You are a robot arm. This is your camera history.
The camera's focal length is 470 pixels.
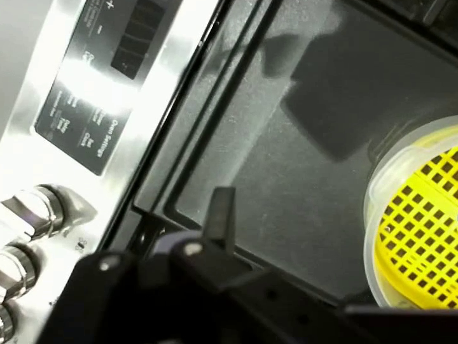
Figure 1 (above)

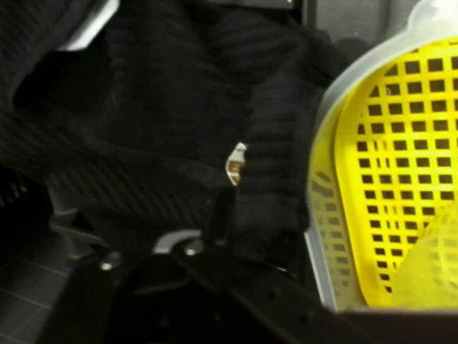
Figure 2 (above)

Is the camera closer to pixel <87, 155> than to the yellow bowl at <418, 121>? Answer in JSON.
{"result": false}

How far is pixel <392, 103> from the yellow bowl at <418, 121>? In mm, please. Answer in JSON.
{"result_mm": 15}

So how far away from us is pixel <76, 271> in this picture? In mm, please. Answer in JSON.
{"result_mm": 108}

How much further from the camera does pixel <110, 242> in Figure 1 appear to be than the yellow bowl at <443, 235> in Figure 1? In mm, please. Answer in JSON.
{"result_mm": 105}

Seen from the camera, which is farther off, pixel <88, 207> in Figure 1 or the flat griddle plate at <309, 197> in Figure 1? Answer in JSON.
{"result": "pixel <88, 207> in Figure 1"}

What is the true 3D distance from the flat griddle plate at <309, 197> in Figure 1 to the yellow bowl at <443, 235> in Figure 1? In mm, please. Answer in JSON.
{"result_mm": 110}

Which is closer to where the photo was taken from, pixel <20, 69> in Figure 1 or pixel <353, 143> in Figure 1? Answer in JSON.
{"result": "pixel <353, 143> in Figure 1"}

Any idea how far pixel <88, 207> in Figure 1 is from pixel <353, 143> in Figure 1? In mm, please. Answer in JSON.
{"result_mm": 251}

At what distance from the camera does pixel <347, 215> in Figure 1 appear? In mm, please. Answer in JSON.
{"result_mm": 386}

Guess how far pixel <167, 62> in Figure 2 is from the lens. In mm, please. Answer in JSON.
{"result_mm": 258}

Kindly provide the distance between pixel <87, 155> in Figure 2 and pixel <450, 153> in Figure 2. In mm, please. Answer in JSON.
{"result_mm": 241}

